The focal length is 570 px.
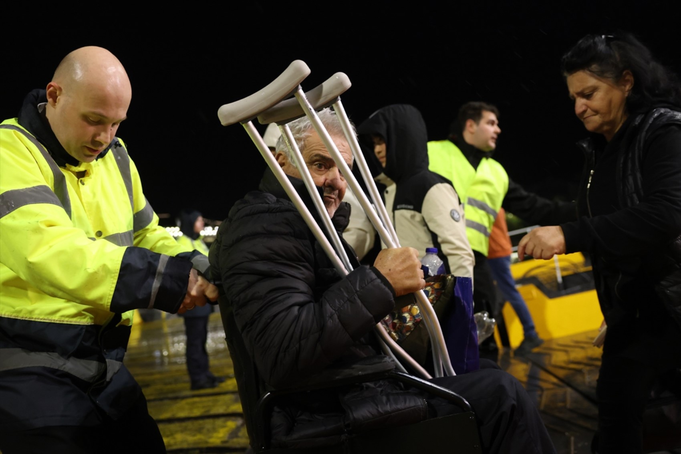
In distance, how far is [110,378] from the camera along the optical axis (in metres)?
1.96

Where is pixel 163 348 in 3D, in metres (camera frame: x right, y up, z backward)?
(-3.15, -2.15, -10.07)

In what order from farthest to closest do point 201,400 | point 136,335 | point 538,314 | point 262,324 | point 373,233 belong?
point 136,335 > point 538,314 > point 201,400 > point 373,233 > point 262,324

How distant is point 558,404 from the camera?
3.80 meters

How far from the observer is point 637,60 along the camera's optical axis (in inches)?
91.0

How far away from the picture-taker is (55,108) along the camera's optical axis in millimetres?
1885

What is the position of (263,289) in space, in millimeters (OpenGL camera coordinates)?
(-215, -174, -1576)

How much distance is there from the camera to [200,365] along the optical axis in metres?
5.71

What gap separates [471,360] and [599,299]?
0.86 m

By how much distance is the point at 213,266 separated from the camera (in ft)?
6.20

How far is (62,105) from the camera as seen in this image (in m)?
1.87

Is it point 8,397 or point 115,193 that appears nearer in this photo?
point 8,397

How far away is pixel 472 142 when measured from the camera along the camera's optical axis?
4.67 metres

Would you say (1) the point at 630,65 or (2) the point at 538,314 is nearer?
(1) the point at 630,65

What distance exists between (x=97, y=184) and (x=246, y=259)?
789 millimetres

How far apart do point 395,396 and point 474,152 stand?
11.1ft

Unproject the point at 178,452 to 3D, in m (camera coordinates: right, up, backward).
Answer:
(-1.07, -1.50, -3.77)

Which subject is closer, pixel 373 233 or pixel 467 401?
pixel 467 401

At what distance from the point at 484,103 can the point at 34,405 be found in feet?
13.2

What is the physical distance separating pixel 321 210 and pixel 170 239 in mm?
1009

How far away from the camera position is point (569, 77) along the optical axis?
2432 millimetres

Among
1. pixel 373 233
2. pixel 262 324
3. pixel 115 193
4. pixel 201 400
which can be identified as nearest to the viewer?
pixel 262 324

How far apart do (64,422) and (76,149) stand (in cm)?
88
